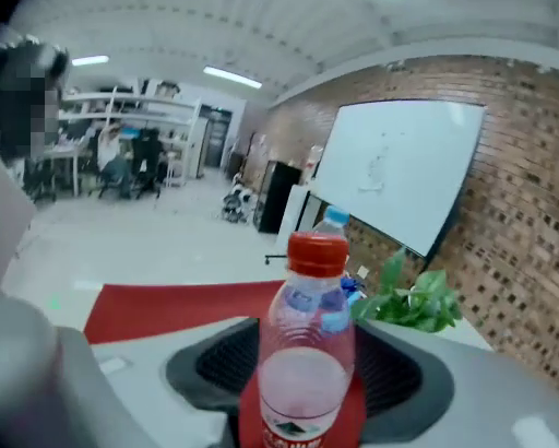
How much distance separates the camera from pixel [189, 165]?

Approximately 187 in

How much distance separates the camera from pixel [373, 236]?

Approximately 50 in

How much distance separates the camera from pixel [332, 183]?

Approximately 54 in

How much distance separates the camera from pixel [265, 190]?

Approximately 98 in

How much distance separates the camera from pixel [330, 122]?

Approximately 76 in

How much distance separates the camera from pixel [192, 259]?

Approximately 66 in

